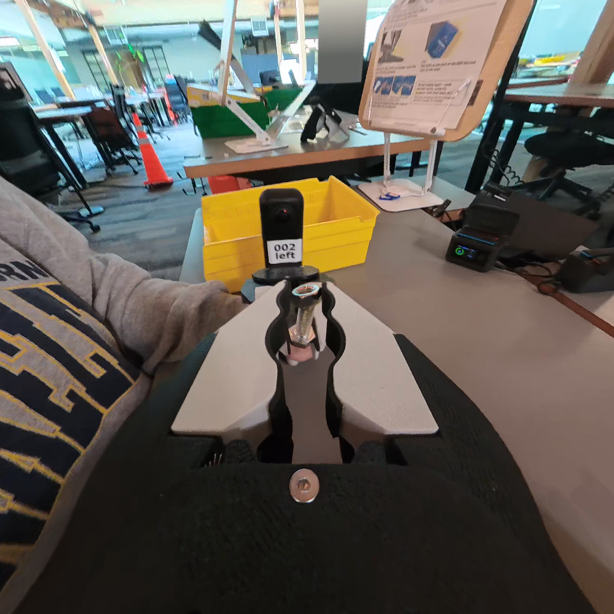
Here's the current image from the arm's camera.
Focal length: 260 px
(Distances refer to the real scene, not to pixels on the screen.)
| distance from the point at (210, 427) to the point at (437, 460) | 54 millimeters |
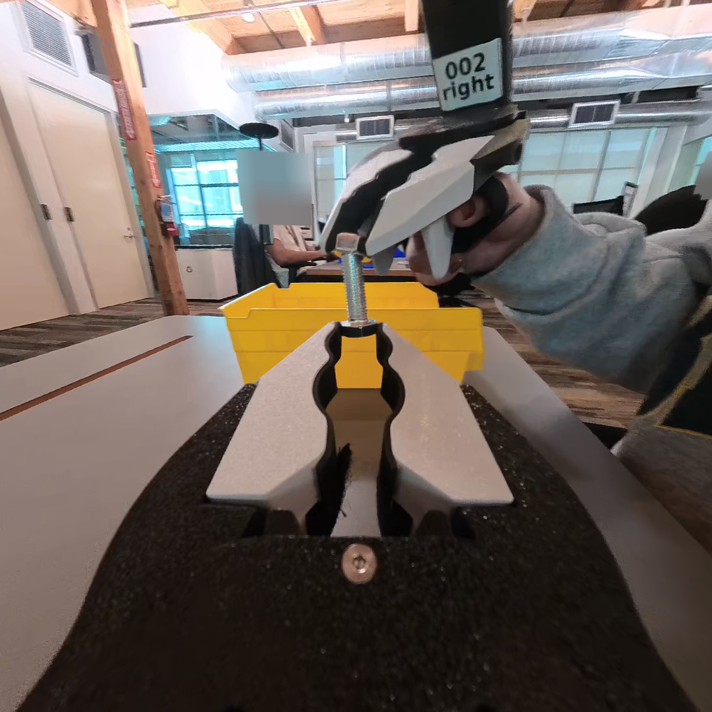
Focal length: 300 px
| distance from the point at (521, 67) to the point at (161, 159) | 5447 millimeters |
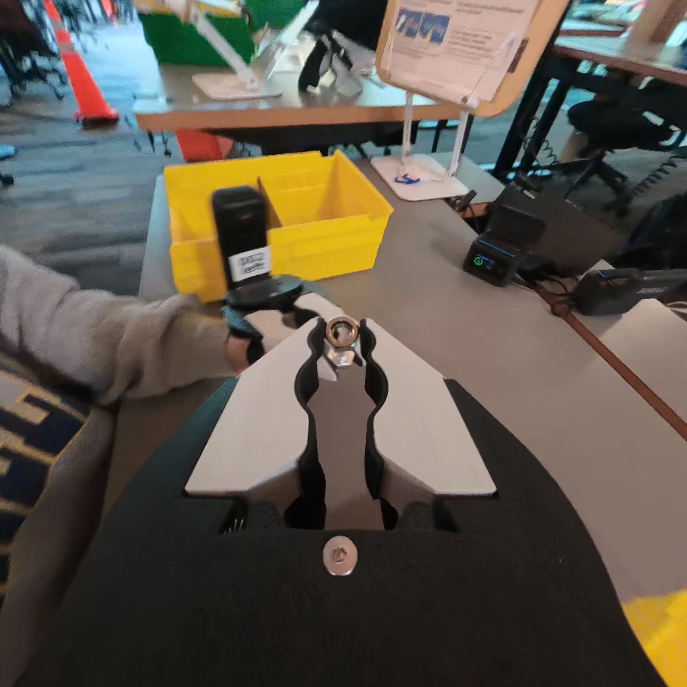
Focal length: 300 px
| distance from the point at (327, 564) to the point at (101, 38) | 7113 millimeters |
